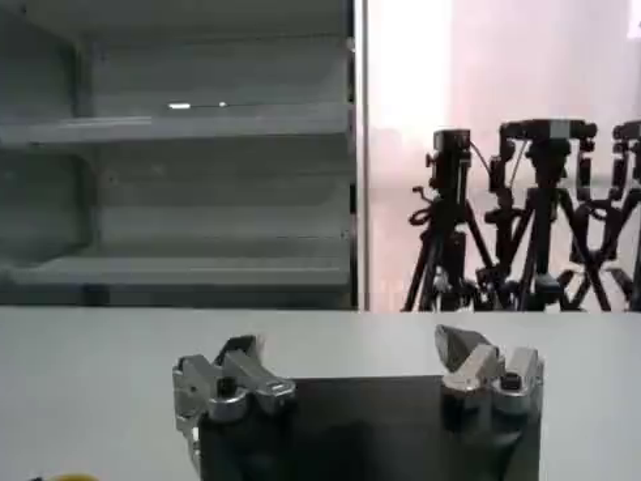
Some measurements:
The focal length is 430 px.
How far off is the point at 75,59 from whoever took this picture?
(A) 1.43 m
(B) 2.91 m
=> (A)
How much more distant from the viewpoint is the point at 265,85 than the point at 440,226?
(A) 0.54 m
(B) 0.27 m
=> (B)
Compute the depth of the point at 383,86 in camera coordinates.
(A) 0.88 m
(B) 0.54 m
(C) 1.42 m
(D) 0.33 m
=> (C)
How much distance separates the camera from the point at 90,212?
(A) 4.41 m
(B) 2.57 m
(C) 1.49 m
=> (C)
Calculate the distance from the point at 440,226 to the point at 118,69.
(A) 7.94 m
(B) 4.17 m
(C) 2.19 m
(D) 1.15 m
=> (D)
Is the point at 118,69 more distant from the camera than 1 m?
(A) Yes
(B) No
=> (A)
Tell me how far into the scene the point at 383,186 sits, measured from the camera.
(A) 1.42 m
(B) 0.87 m
=> (A)
